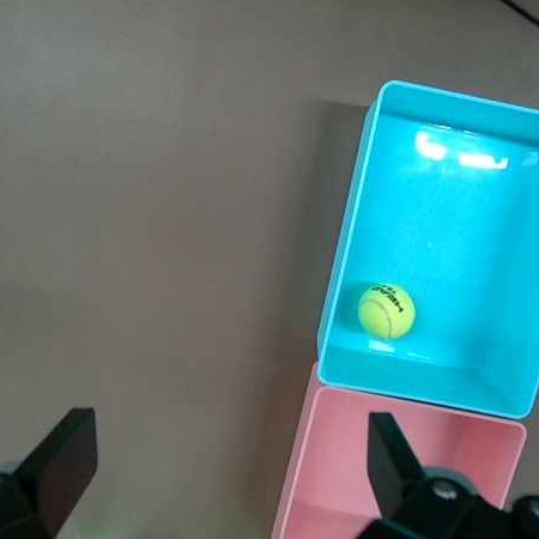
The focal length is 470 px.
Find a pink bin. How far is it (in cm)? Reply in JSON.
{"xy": [328, 502], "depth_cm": 63.4}
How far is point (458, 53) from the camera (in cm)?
54.4
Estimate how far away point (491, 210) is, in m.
0.57
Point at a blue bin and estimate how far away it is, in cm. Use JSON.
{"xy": [472, 194], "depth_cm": 57.1}
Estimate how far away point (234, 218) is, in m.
0.57
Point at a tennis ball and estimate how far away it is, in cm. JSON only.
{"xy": [387, 308], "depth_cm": 52.7}
